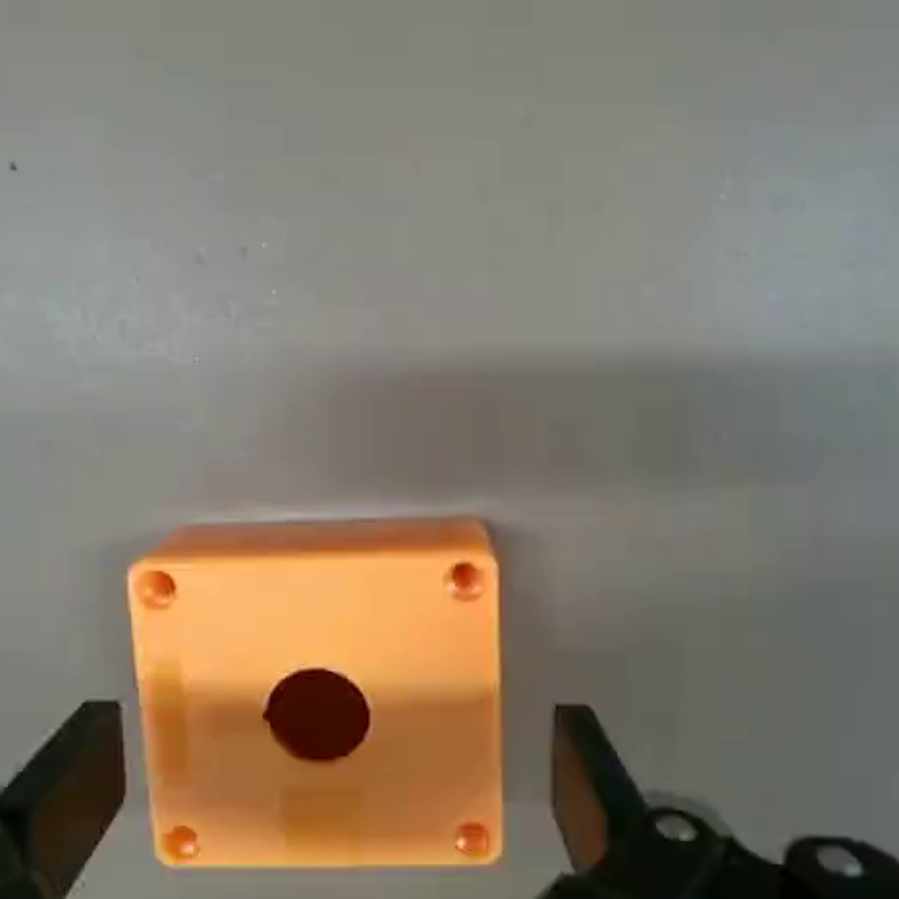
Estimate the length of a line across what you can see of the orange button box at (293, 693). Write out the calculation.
True size ≈ 7.5 cm
Edge pixels: (141, 696), (498, 691)
Apparent size = √((498 - 141)² + (696 - 691)²) = 357 px
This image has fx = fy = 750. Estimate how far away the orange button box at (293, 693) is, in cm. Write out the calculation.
Depth = focal length × true size / apparent size = 750 × 7.5 / 357 = 15.8 cm
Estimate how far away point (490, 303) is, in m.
0.176
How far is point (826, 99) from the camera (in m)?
0.168
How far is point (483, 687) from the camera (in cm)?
15.5
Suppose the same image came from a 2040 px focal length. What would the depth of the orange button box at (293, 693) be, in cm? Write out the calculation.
Depth = focal length × true size / apparent size = 2040 × 7.5 / 357 = 42.9 cm
